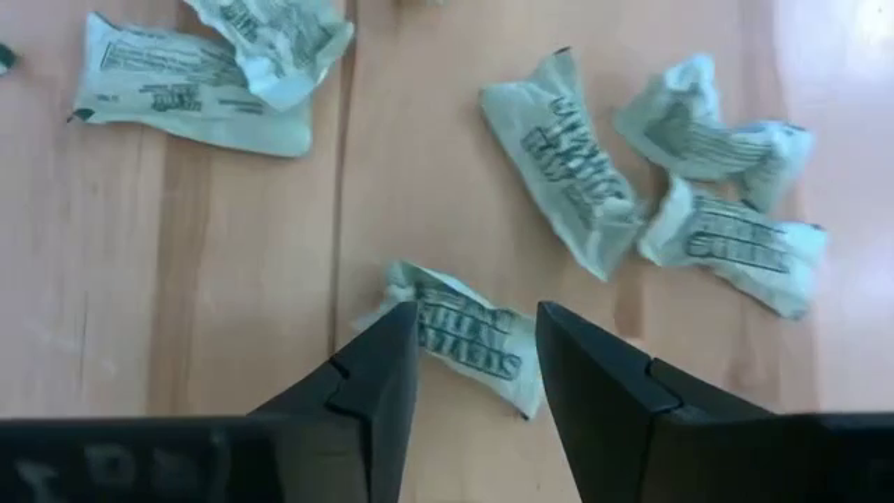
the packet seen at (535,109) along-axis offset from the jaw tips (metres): 0.032
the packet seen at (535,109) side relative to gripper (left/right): right
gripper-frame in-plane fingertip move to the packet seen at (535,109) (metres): right: 0.014, then up: 0.048
